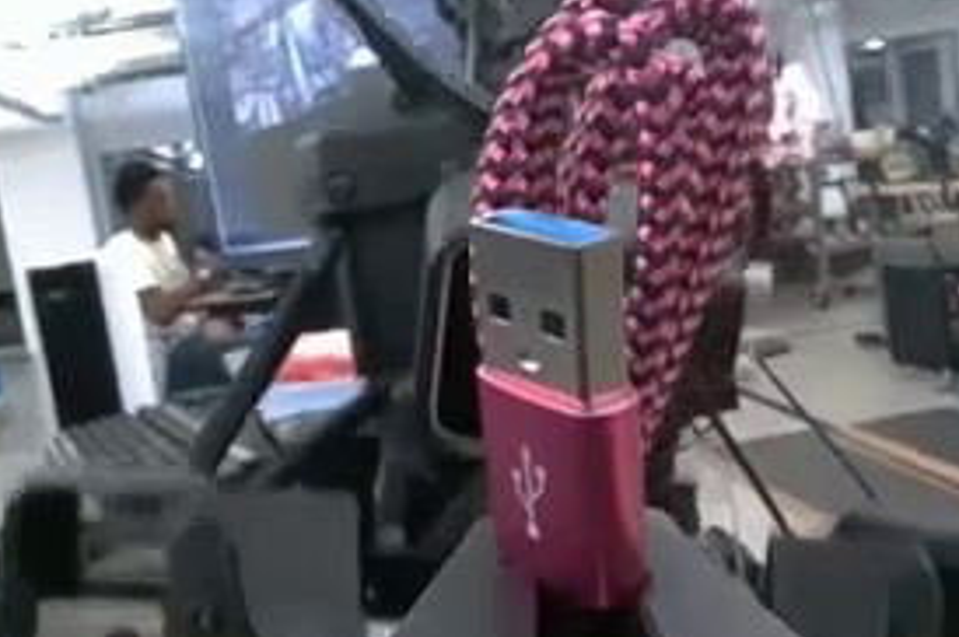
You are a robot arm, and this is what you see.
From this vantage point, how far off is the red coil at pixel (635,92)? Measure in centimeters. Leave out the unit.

9.8

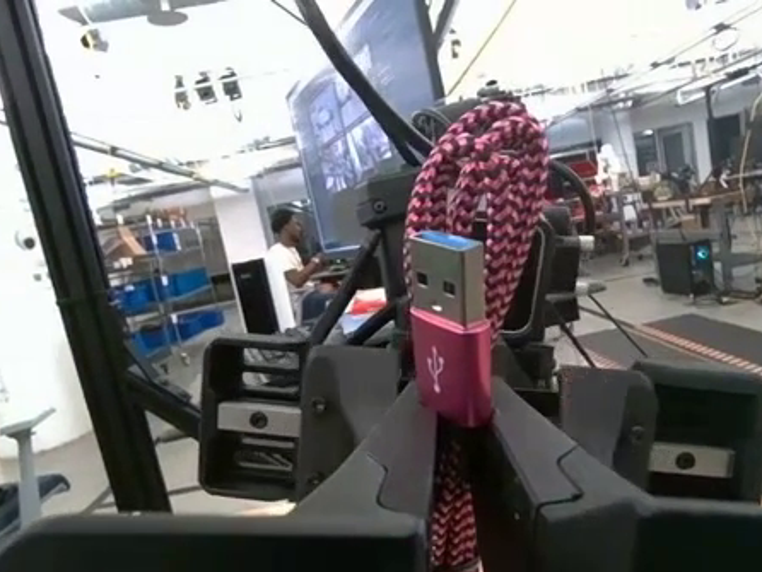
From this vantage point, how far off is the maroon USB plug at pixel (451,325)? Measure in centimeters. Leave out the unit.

9.0

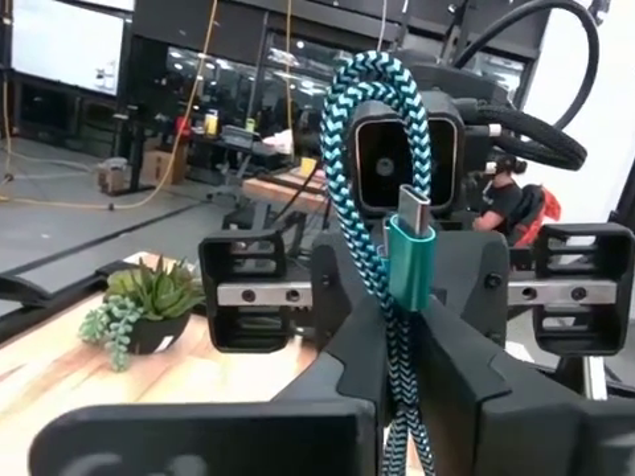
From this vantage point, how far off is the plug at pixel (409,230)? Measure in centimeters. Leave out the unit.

9.2

